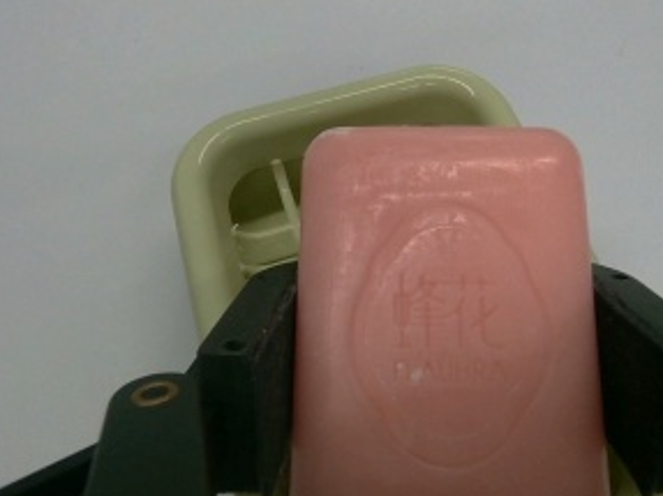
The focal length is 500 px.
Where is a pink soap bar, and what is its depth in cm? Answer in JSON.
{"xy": [449, 434], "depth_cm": 7.0}
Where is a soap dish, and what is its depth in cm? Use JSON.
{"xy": [239, 167], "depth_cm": 12.4}
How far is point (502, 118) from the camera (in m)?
0.12
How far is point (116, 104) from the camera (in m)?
0.16
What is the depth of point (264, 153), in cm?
12.6
